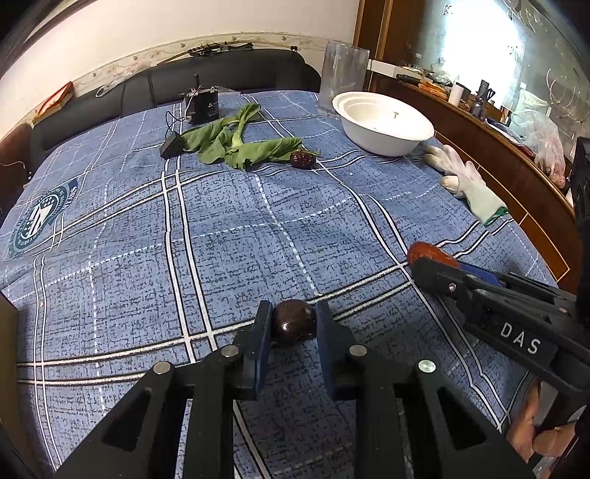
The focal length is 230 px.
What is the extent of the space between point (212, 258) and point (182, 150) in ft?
0.597

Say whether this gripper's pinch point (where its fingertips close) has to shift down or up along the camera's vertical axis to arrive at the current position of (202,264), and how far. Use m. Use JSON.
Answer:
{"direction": "up", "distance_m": 0.024}

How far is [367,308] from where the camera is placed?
13.5cm

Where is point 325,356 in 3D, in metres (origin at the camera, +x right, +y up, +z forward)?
(0.012, -0.042, 0.080)

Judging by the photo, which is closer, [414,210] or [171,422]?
[171,422]

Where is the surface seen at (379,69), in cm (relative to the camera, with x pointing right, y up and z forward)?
(36.0, 75.1, 68.2)

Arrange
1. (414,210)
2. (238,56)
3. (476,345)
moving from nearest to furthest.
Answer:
(476,345) → (414,210) → (238,56)

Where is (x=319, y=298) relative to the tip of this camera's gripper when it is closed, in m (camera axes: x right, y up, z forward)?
(0.016, 0.004, 0.007)

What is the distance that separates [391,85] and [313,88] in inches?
17.88

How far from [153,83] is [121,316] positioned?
118.8 centimetres

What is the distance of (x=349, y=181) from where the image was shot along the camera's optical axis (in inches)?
8.66

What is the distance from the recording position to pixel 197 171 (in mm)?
197

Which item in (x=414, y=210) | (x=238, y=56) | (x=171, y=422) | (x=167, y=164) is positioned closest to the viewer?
(x=171, y=422)

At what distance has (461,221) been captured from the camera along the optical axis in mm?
193

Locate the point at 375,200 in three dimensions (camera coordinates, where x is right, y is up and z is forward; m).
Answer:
(0.069, 0.040, 0.180)

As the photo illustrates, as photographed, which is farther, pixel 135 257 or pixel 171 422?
pixel 135 257

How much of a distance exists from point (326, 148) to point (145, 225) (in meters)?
0.227

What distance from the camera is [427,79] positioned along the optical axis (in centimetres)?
62.8

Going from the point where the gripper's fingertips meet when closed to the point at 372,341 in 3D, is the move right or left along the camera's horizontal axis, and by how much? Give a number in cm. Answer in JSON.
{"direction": "right", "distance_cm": 4.7}

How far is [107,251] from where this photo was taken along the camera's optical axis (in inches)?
5.39

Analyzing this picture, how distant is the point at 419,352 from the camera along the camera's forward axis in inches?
4.56

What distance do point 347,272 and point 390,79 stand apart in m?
0.962

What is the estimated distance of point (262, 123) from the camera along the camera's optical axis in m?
0.311

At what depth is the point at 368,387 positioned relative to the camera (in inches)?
2.30

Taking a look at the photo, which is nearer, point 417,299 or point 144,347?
point 144,347

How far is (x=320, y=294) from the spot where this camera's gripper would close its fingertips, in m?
0.020

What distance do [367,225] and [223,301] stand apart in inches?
4.81
